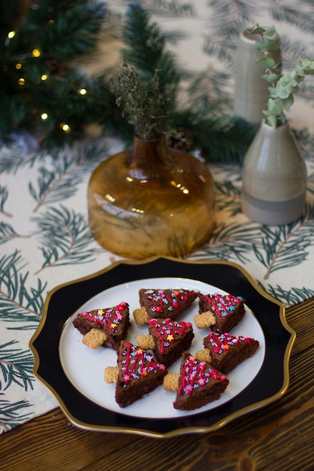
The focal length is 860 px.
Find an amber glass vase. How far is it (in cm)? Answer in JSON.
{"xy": [151, 201], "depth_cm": 111.5}
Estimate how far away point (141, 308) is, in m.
1.034
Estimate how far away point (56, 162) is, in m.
1.345
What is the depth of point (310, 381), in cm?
97.6
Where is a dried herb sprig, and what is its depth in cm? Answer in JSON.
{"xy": [141, 101], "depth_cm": 104.6}
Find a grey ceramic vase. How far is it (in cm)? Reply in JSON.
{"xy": [273, 177], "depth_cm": 113.1}
